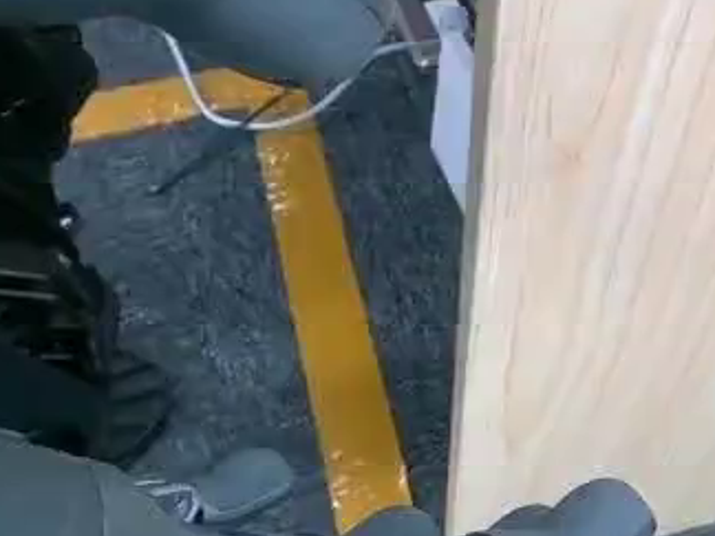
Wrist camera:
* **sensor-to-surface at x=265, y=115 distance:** 35.5 inches
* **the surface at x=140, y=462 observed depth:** 28.5 inches
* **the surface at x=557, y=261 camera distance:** 13.2 inches
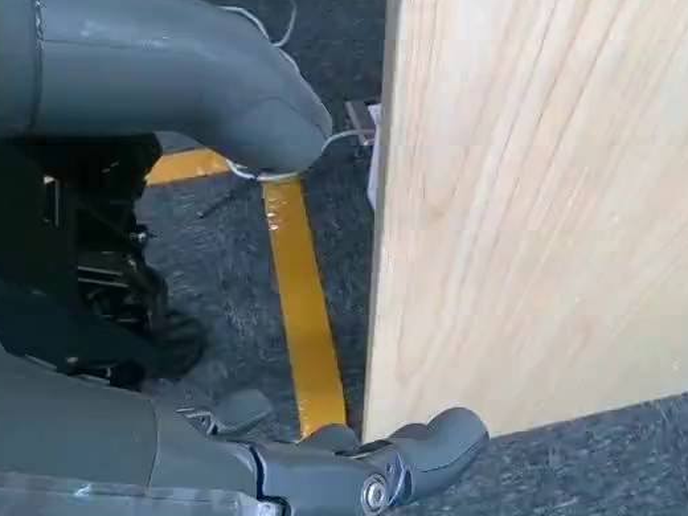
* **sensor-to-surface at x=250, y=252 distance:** 32.2 inches
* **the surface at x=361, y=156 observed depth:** 36.4 inches
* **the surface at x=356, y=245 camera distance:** 32.8 inches
